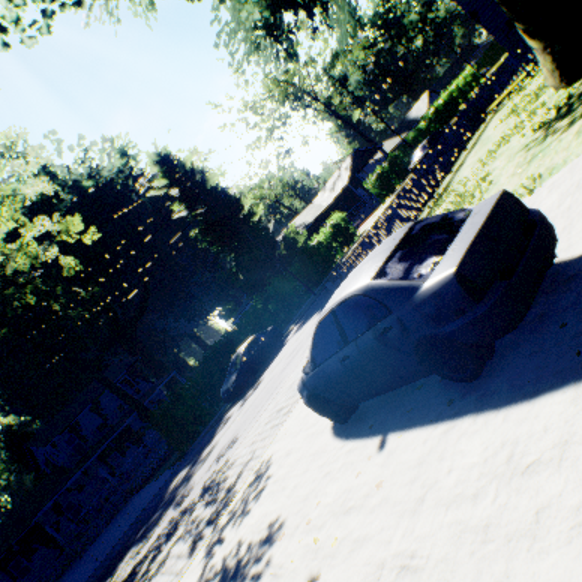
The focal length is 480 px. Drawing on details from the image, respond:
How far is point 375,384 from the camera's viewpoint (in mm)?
6521

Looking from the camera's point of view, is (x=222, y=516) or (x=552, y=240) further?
(x=222, y=516)

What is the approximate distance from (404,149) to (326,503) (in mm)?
65481

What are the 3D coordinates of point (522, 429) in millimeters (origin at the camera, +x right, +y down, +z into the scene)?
(1907, 1141, 3989)

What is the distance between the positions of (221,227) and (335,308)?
35145 millimetres

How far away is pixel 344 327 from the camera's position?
20.8 feet

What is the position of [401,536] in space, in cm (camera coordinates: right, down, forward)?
(97, 217, 429)

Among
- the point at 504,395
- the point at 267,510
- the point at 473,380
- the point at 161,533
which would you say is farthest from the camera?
the point at 161,533

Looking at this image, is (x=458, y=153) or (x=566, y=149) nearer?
(x=566, y=149)

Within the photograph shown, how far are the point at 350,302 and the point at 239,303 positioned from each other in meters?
66.9

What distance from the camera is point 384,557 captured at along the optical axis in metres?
4.26

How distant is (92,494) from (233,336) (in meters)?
21.6

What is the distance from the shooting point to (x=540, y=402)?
4054mm

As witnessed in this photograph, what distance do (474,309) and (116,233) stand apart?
185ft

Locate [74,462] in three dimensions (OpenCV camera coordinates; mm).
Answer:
(-18598, 14688, 40986)

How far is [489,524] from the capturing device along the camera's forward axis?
3.51 m

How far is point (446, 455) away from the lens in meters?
4.66

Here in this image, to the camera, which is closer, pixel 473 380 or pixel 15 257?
pixel 473 380

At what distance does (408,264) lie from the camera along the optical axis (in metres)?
5.41

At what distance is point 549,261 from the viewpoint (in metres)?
5.14

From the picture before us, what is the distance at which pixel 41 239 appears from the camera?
5142cm

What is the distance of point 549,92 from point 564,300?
521 inches

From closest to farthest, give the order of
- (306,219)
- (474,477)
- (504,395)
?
(474,477), (504,395), (306,219)
